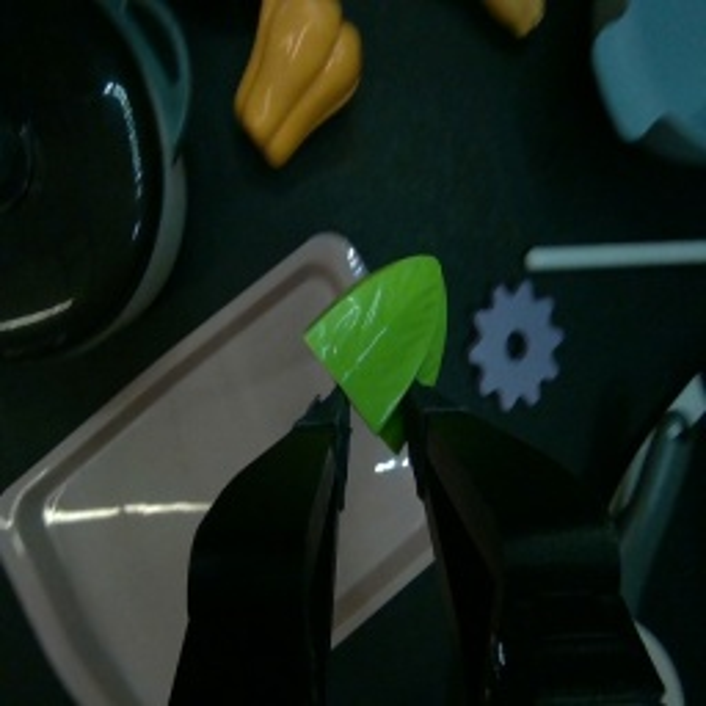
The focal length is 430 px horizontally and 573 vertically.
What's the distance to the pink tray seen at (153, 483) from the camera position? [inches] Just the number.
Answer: 8.5
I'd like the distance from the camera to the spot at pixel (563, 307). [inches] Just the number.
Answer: 9.6
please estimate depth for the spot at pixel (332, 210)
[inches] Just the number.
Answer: 8.8
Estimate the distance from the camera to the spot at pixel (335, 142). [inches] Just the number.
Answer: 8.8
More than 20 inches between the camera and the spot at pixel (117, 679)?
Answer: No.
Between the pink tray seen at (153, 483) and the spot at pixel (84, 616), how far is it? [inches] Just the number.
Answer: 2.3
